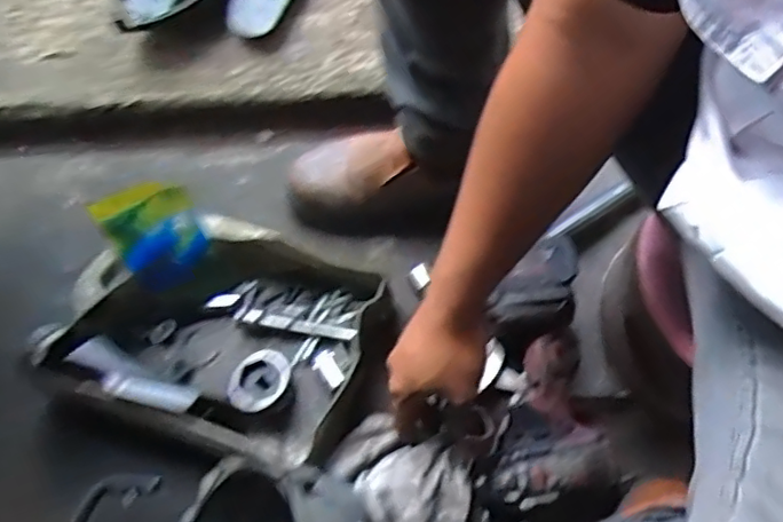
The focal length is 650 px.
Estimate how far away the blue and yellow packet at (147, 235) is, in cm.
65.2
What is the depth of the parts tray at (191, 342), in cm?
66.6
